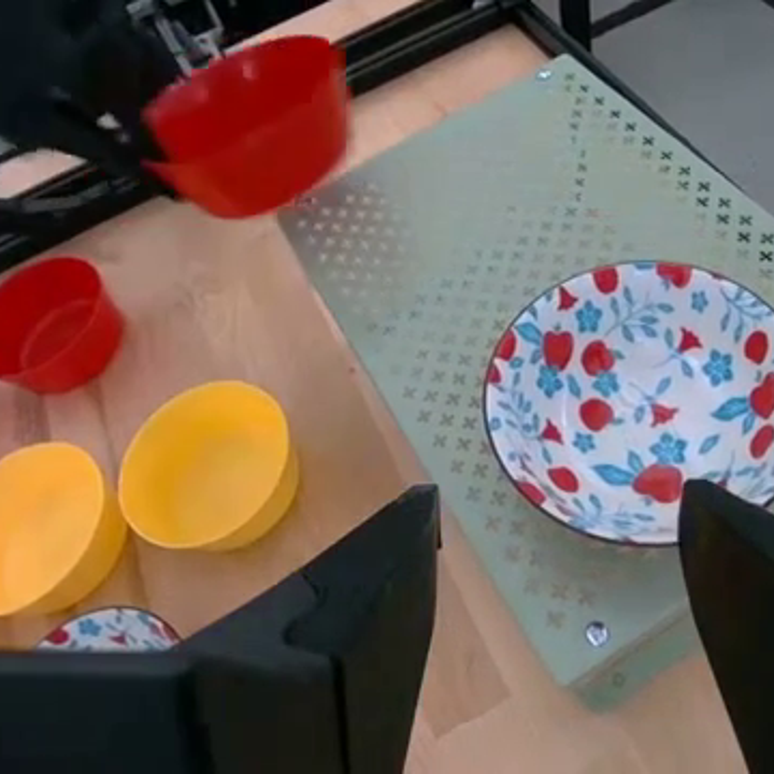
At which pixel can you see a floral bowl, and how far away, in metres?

(650,403), 0.305 m

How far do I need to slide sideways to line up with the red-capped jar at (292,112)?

No red-capped jar in view, so I can't say.

